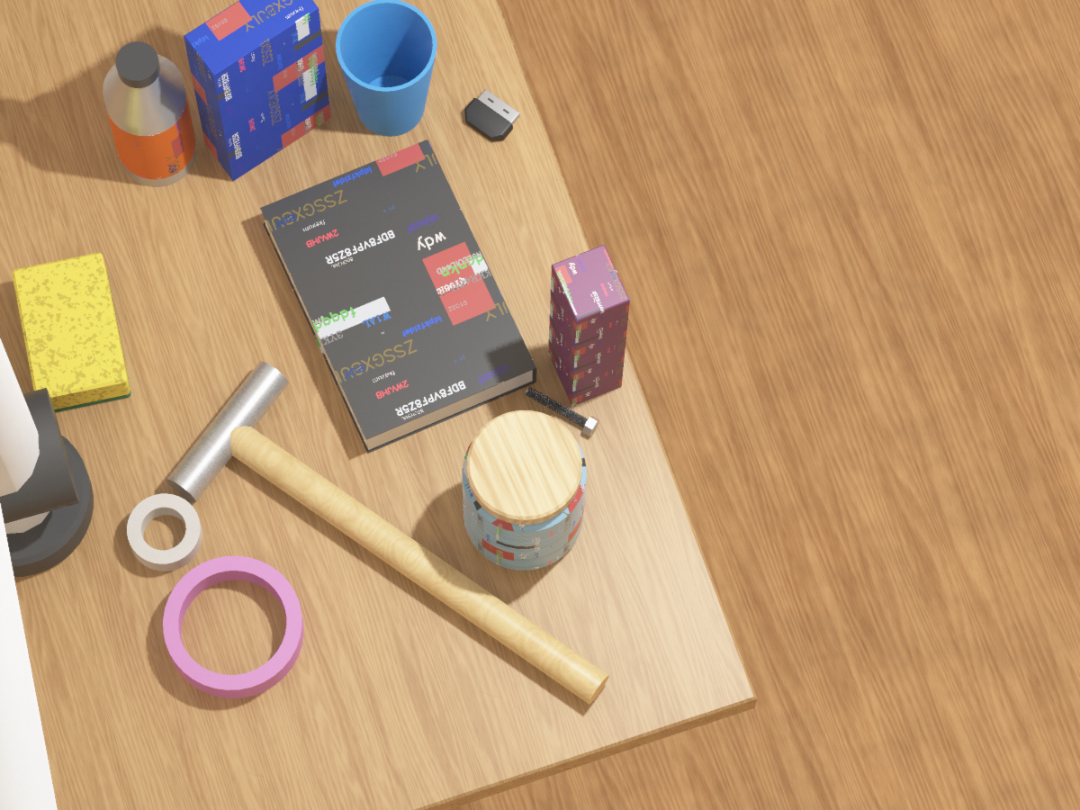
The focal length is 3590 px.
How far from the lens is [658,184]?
11.849 ft

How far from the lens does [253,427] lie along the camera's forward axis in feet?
8.45

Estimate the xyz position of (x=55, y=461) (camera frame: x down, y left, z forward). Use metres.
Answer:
(0.038, 0.329, 2.441)

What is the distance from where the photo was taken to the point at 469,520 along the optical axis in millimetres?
2519

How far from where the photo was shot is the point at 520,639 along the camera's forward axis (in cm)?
251.7

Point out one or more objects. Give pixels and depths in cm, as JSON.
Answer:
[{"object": "book", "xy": [398, 296], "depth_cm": 259.0}, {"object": "jar", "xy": [524, 490], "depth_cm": 245.3}]

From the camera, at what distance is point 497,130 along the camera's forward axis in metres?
2.65

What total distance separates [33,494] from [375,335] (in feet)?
0.94

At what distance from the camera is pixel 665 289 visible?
3.58m

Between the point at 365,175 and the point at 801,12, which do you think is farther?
the point at 801,12

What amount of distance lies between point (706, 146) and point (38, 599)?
1263 millimetres

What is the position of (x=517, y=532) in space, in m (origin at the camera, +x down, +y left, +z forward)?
(0.087, 0.015, 2.465)

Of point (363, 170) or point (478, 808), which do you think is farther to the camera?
point (478, 808)

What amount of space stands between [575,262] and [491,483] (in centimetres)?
16.2

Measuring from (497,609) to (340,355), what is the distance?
8.58 inches

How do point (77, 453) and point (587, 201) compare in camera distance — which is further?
point (587, 201)

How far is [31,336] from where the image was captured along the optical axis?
2574 mm

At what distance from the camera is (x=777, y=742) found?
11.245ft
